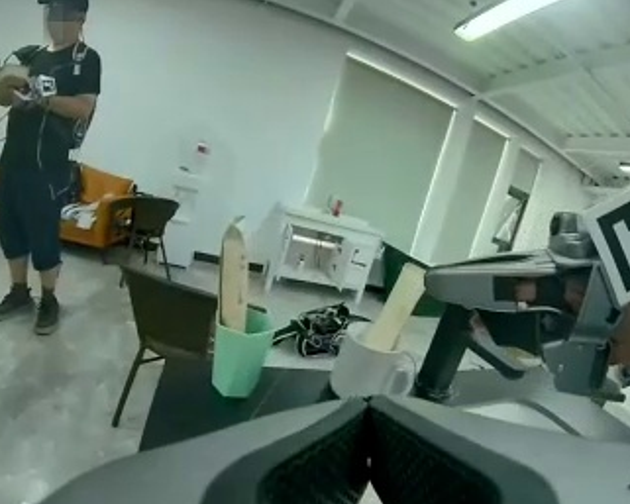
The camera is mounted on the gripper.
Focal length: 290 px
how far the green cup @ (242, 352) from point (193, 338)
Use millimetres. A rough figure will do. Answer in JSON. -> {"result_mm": 701}
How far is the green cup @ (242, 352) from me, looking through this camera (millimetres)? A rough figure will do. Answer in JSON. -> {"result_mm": 324}
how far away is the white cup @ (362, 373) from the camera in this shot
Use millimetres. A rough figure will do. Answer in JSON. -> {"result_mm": 357}
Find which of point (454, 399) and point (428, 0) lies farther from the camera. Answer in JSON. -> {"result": "point (428, 0)"}
